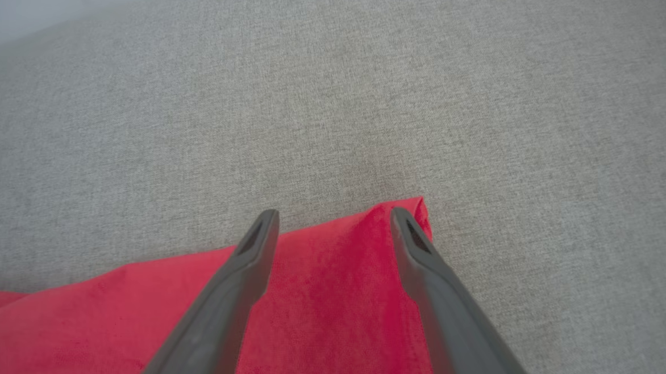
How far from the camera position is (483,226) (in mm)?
129

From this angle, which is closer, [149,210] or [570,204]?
[570,204]

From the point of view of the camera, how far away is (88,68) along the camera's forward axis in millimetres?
196

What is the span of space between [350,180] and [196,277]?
3.50 inches

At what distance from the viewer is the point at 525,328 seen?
0.113m

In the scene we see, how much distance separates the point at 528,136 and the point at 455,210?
2.25 inches

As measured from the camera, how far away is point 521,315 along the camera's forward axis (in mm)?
115

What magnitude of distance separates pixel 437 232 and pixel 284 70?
128 millimetres

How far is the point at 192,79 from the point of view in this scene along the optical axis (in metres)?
0.179

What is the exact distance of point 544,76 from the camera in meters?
0.153

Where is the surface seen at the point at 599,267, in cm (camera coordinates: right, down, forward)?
(12.4, 3.7, 11.8)

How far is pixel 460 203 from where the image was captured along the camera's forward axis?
5.25 inches

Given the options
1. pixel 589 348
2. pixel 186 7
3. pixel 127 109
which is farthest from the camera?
pixel 186 7

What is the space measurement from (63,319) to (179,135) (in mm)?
113

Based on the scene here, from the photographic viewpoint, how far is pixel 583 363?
107mm

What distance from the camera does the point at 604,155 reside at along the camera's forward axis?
5.28 inches

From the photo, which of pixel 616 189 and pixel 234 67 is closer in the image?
pixel 616 189

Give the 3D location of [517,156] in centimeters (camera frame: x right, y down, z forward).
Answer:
(9.4, -1.6, 13.8)

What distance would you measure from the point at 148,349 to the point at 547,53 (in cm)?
26.5

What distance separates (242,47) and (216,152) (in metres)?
0.075

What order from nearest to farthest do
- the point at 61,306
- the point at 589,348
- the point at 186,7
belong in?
the point at 589,348
the point at 61,306
the point at 186,7

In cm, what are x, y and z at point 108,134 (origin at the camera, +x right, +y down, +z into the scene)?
(-13.5, -3.2, 17.1)

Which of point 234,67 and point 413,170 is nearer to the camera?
point 413,170
